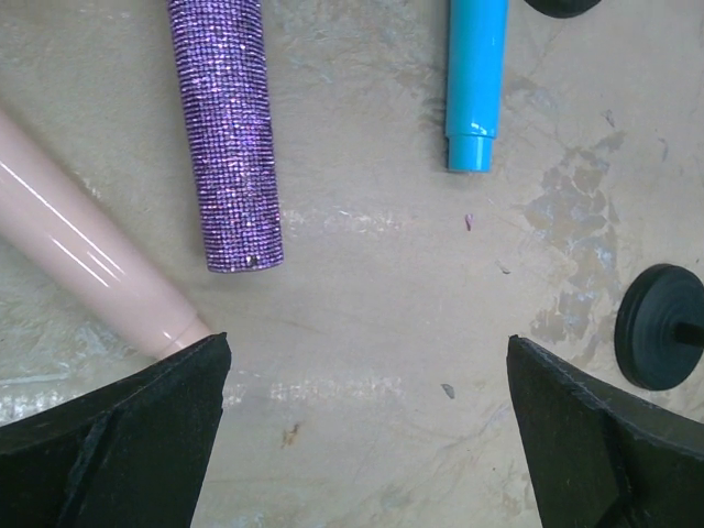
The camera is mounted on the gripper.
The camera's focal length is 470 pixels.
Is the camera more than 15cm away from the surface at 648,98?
Yes.
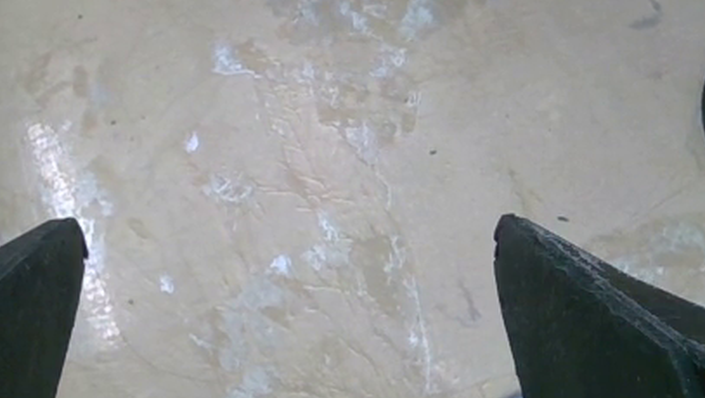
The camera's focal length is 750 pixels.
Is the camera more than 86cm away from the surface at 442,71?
No.
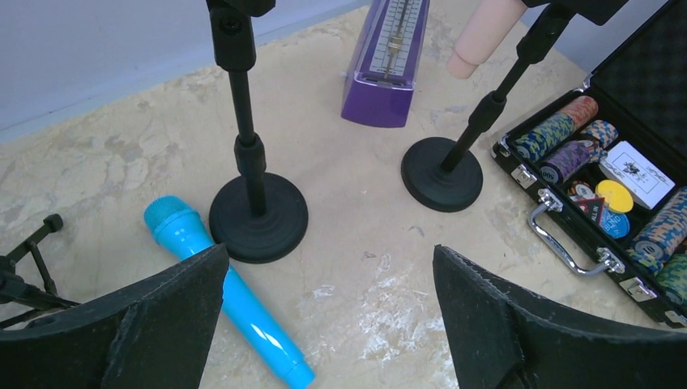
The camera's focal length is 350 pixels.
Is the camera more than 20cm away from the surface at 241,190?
Yes.
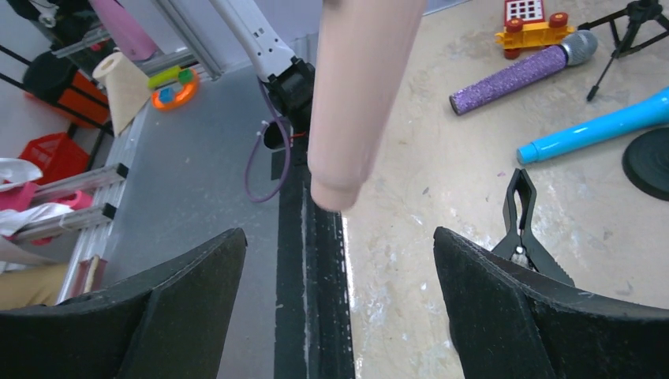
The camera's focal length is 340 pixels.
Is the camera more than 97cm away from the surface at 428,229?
No.
